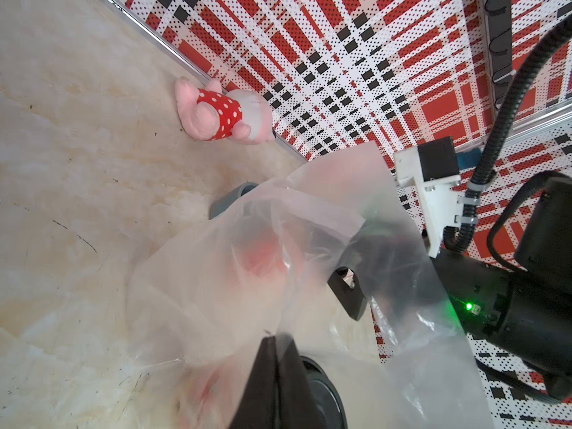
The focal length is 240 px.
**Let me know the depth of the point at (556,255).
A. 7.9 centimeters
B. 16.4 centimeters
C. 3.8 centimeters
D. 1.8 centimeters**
B.

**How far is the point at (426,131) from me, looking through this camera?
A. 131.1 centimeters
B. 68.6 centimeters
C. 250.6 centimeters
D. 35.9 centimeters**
B.

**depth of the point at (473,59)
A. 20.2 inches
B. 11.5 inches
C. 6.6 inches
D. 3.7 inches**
A.

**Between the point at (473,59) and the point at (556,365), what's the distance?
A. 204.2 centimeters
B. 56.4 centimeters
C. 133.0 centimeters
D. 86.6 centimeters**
B.

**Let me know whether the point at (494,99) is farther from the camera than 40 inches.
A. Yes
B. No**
B.

